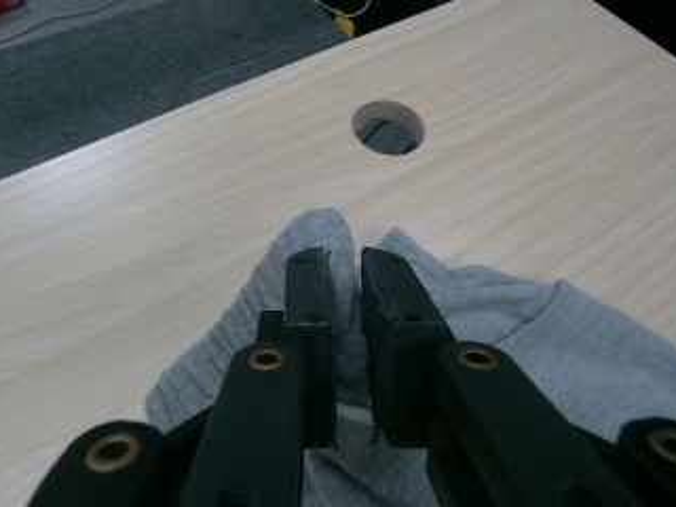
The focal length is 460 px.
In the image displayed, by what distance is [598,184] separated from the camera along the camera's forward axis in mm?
321

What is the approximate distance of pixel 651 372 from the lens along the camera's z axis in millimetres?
246

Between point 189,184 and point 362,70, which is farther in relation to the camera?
point 362,70

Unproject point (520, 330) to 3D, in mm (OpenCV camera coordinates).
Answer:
(96, 41, 248)

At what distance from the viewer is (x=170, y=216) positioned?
264mm

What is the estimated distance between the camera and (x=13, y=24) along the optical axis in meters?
1.23

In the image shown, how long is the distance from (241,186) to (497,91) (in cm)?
20.9

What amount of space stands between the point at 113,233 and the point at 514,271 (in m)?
0.23

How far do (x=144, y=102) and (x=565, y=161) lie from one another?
43.30 inches

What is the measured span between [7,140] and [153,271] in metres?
1.09

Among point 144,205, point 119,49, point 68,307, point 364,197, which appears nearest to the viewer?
point 68,307

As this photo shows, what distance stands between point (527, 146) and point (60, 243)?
30.7 cm

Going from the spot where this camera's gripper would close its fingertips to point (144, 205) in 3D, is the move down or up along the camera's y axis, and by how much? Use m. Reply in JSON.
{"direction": "up", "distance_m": 0.036}

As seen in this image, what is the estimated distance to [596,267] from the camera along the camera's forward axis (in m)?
0.29

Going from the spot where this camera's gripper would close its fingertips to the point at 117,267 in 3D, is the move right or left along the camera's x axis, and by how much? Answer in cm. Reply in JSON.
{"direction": "left", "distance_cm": 12.3}

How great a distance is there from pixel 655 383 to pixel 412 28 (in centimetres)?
30.1

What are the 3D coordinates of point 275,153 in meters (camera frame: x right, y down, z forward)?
(-0.041, -0.065, 0.297)

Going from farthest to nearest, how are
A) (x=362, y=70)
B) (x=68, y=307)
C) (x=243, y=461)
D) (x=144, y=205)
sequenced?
1. (x=362, y=70)
2. (x=144, y=205)
3. (x=68, y=307)
4. (x=243, y=461)

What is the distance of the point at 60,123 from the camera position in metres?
1.09

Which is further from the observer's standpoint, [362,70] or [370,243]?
[362,70]

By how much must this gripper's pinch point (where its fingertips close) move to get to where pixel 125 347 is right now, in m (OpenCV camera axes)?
(-0.110, 0.040, 0.112)

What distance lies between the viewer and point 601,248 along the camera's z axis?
0.30 meters

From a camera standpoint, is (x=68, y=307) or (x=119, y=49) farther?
(x=119, y=49)

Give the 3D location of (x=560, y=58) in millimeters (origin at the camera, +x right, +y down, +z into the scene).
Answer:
(179, -158, 381)

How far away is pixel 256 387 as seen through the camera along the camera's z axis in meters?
0.06

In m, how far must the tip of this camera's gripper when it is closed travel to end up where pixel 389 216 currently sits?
0.18

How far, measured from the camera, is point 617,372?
0.24 m
